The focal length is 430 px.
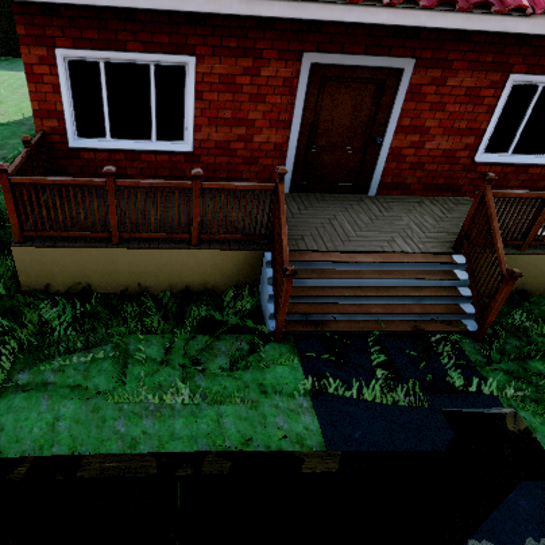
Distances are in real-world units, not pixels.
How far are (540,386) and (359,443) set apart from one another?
2702mm

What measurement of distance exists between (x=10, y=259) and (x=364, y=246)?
570 cm

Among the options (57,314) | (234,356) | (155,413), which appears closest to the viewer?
(155,413)

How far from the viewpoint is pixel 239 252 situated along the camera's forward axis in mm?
6199

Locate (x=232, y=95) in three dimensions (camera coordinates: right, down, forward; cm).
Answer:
(-67, -275, 691)

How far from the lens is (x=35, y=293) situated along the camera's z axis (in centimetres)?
608

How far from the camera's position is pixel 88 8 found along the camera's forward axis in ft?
19.3

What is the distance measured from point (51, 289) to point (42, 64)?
3.31 metres

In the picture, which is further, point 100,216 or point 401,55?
point 401,55

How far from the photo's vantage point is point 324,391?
5.17m

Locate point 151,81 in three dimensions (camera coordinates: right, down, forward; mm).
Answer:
(-1870, -2888, 6568)

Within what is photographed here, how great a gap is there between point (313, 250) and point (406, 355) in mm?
1901

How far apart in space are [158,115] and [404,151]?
4256 millimetres

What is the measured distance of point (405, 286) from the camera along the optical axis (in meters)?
6.56

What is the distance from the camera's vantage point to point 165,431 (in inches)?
172

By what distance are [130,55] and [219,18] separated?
4.54 feet

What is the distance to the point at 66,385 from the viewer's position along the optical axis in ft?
15.2

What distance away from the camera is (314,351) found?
225 inches

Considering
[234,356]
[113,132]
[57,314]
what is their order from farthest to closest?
[113,132] > [57,314] > [234,356]

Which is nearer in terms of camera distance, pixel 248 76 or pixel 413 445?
pixel 413 445

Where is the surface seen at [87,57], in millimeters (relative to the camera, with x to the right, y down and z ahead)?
(-2729, -3124, 6184)

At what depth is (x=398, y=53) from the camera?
709cm
